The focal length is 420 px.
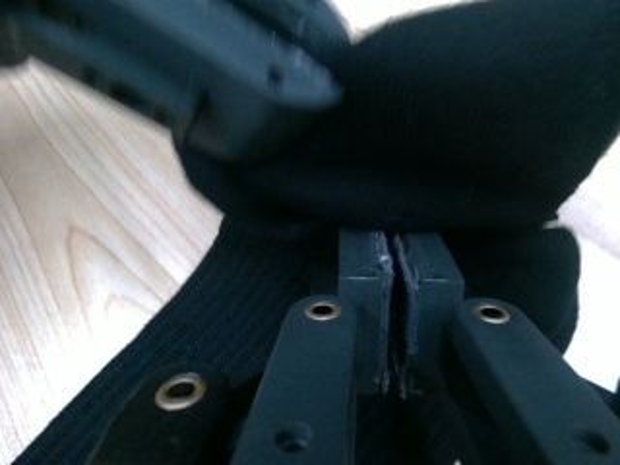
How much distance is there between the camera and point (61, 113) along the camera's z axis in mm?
171

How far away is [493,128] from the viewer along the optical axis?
71 millimetres

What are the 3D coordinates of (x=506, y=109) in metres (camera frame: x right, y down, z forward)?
(0.033, -0.021, 0.068)

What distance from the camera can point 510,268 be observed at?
92mm

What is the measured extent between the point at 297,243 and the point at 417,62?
1.99 inches

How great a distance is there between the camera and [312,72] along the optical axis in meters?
0.064

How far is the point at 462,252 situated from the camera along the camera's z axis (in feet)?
0.305

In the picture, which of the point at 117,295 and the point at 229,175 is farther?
the point at 117,295

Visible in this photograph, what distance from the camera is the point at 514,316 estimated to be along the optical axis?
6.2 cm

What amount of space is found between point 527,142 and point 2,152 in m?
0.179

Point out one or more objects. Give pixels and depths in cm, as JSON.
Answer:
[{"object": "cloth", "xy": [481, 124], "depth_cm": 7.1}]

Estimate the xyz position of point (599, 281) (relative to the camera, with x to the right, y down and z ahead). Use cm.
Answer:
(7.8, 1.3, 10.6)

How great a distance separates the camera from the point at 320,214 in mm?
82

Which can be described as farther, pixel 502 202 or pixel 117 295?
pixel 117 295

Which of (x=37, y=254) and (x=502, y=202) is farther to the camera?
(x=37, y=254)

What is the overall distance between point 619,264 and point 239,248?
102mm

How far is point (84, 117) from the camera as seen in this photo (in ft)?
0.549

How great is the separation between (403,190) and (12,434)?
0.118 meters
